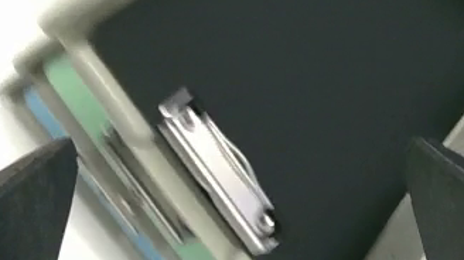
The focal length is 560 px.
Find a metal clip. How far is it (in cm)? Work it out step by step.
Position in the image: (214, 160)
Edges: (168, 99), (276, 243)
Size in the image = √((276 − 168)² + (243 − 99)²) = 180 px
Actual size ≈ 10.4 cm
Depth = focal length × actual size / size in the image = 560 × 10.4 / 180 = 32.4 cm
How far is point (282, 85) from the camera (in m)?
0.357
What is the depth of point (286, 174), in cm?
34.2
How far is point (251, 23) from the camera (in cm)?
35.4
